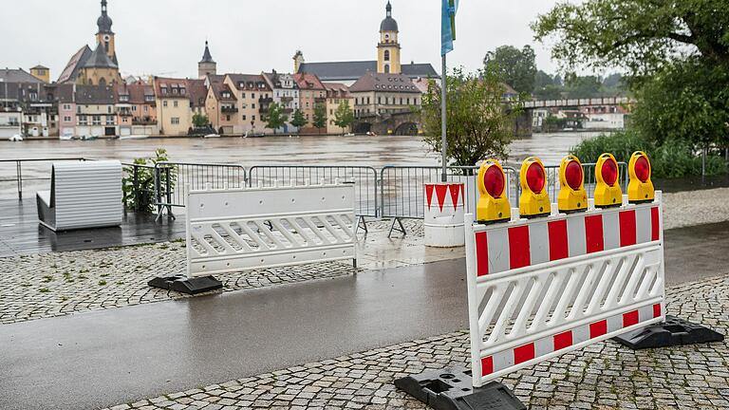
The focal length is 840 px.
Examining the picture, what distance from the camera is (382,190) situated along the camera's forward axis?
15.3m

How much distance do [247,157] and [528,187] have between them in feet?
166

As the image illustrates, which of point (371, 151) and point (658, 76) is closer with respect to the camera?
point (658, 76)

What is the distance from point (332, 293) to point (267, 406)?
11.9 feet

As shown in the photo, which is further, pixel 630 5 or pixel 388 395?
pixel 630 5

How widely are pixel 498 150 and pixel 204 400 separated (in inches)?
543

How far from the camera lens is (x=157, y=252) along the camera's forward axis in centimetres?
1173

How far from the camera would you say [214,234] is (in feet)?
30.1

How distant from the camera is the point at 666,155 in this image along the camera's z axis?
27812 millimetres

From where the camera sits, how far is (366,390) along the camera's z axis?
18.1ft

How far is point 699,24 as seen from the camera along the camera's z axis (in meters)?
24.3

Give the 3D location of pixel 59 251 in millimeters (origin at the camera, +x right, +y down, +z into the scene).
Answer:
(-4322, 665, 11828)

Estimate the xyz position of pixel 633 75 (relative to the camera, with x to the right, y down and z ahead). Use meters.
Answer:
(8.78, -4.23, 27.23)

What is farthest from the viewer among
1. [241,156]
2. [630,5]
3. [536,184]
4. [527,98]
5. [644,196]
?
[241,156]

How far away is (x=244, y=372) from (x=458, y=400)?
1.76m

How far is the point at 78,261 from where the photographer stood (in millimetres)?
10977

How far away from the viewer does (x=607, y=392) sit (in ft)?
17.6

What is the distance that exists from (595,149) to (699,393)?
25.6 m

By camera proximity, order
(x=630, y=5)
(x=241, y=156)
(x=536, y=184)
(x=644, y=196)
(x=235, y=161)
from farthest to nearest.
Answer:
(x=241, y=156), (x=235, y=161), (x=630, y=5), (x=644, y=196), (x=536, y=184)

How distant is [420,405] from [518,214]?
1.34 metres

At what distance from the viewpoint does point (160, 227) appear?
48.6ft

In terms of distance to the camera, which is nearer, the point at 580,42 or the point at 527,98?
the point at 527,98

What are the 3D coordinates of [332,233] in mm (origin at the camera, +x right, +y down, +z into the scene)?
(-386, 351, 10133)
